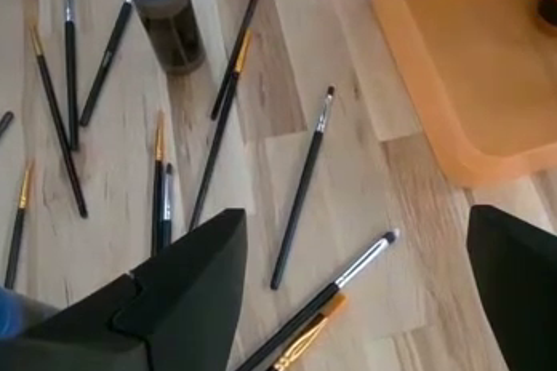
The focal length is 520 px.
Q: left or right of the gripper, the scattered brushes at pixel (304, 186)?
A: Left.
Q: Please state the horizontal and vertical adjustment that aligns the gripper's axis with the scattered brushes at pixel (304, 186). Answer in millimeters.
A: 19 mm to the left / 89 mm down.
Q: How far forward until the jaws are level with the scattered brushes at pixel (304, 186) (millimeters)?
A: 200 mm.
